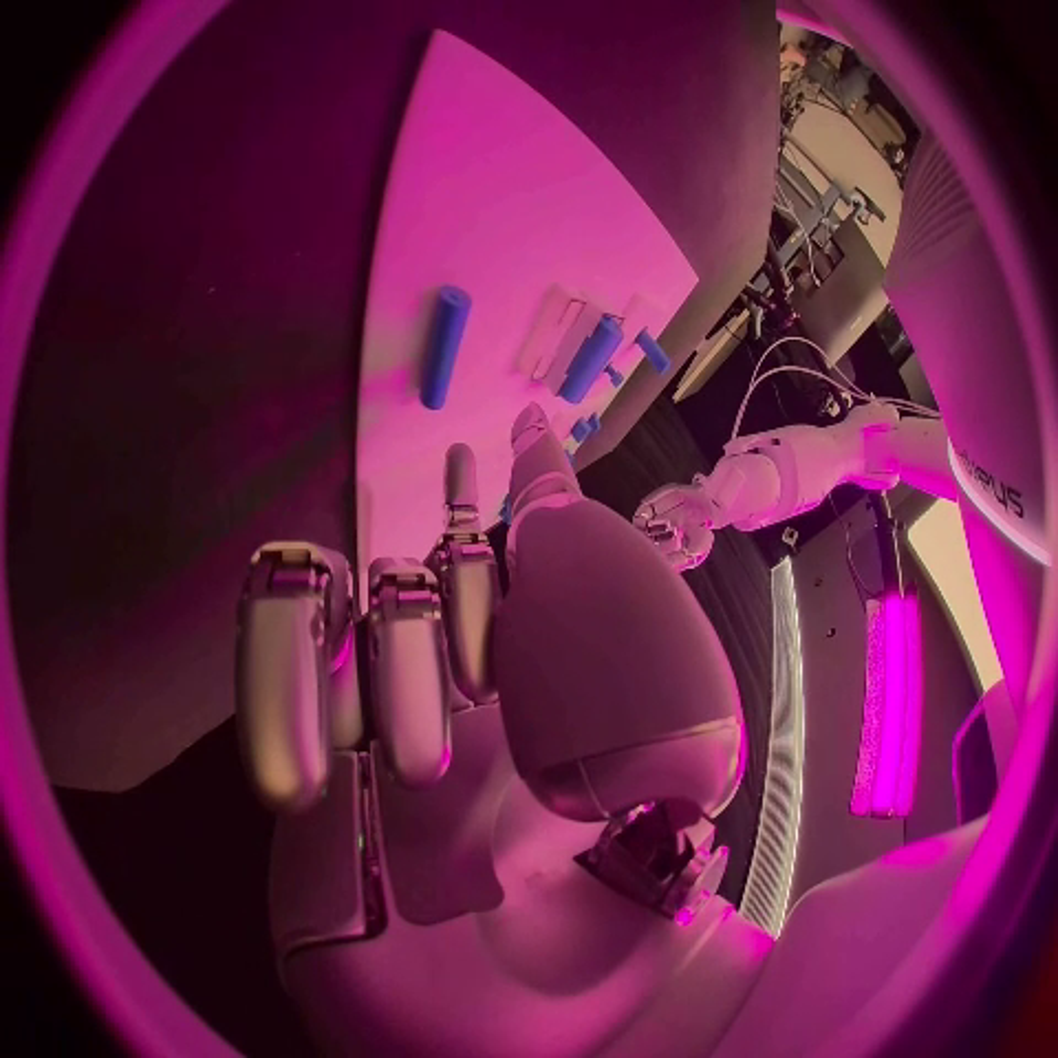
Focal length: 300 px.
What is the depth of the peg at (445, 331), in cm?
11.6
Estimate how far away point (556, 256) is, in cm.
13.6
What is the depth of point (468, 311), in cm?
10.9
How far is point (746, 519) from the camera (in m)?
0.343
